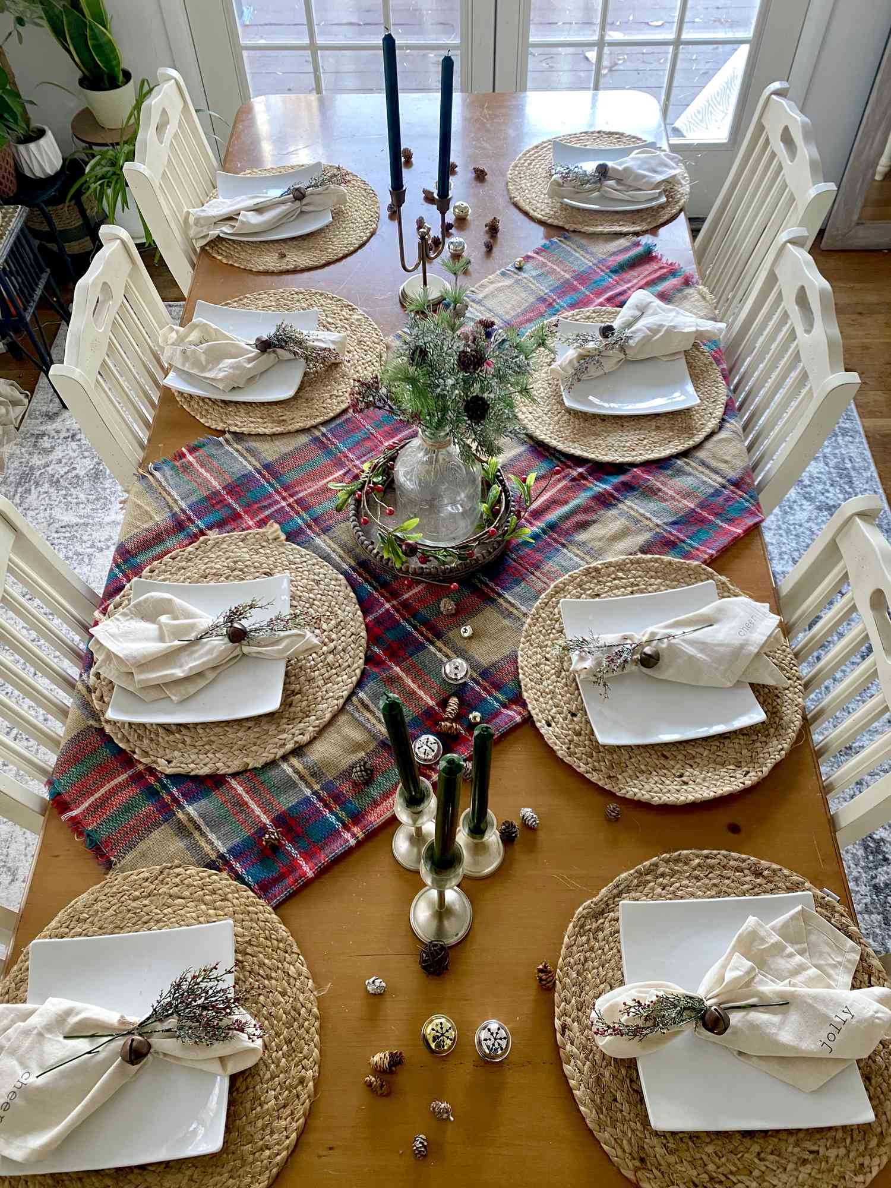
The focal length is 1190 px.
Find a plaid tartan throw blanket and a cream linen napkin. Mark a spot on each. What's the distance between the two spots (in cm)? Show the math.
Plaid tartan throw blanket: pixel (387, 604), depth ~ 171.5 cm
Cream linen napkin: pixel (176, 650), depth ~ 160.1 cm
Offset across the image ~ 28.5 cm
Depth offset = 171.5 - 160.1 = 11.4 cm
Total distance = sqrt(offset across the image**2 + depth offset**2) = sqrt(28.5**2 + 11.4**2) = 30.7 cm
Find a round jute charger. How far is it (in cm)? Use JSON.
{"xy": [659, 759], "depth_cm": 154.9}
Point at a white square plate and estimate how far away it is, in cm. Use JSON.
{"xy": [702, 1063], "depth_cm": 132.0}
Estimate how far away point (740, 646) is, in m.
1.571
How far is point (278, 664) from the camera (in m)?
1.620
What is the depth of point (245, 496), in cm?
184.9
